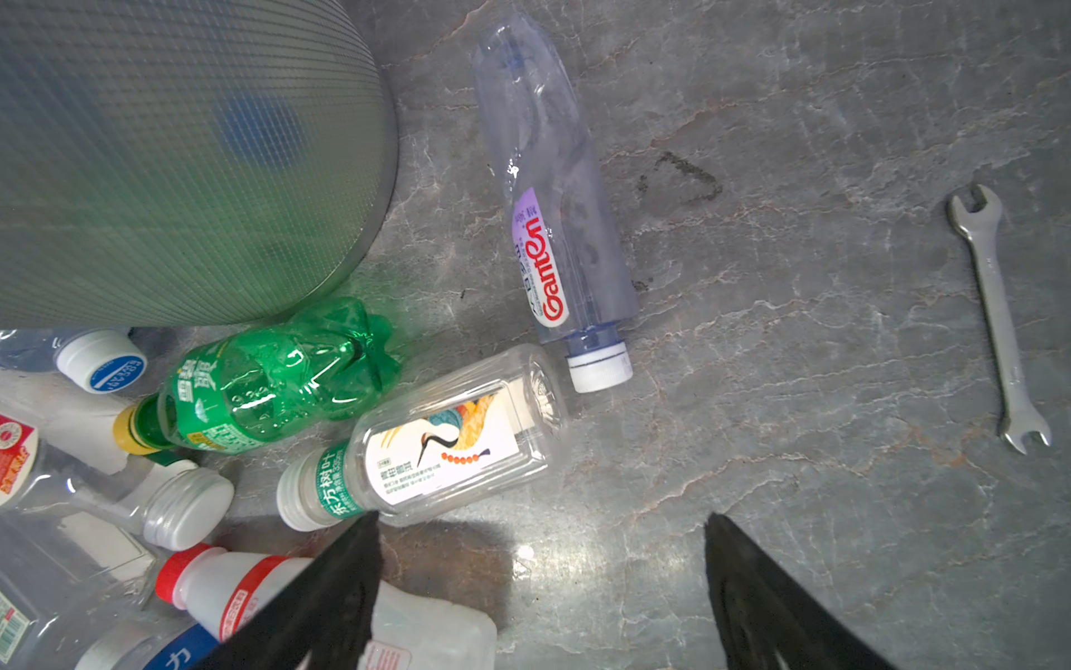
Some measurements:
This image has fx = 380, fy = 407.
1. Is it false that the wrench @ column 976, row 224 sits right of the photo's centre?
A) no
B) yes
A
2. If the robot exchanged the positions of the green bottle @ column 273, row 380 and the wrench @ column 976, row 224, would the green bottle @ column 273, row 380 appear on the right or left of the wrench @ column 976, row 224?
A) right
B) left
A
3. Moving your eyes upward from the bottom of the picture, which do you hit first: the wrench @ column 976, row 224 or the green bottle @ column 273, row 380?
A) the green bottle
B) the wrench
A
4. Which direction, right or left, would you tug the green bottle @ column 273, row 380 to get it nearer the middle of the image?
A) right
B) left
A
